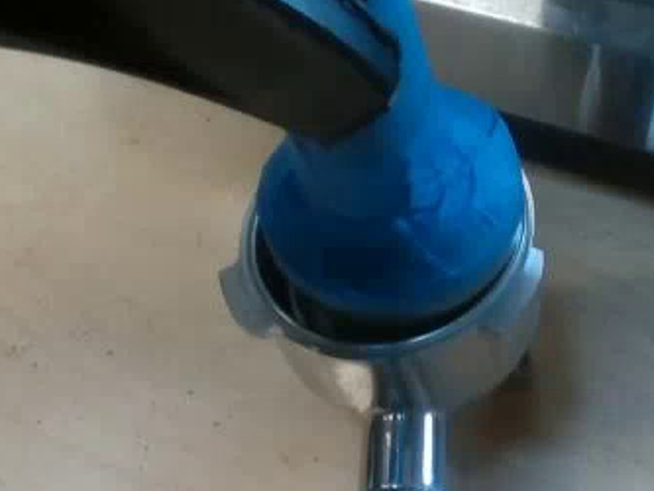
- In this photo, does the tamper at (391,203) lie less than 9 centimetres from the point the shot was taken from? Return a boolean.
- false
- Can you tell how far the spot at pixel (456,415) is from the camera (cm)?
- Its depth is about 28.5 centimetres.
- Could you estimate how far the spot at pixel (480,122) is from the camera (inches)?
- Roughly 8.5 inches from the viewpoint.
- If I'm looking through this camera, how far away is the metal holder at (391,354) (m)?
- Roughly 0.224 metres from the viewpoint.
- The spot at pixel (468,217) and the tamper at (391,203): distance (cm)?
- My estimate is 1.6 centimetres.
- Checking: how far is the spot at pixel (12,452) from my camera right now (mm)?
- Around 308 millimetres.
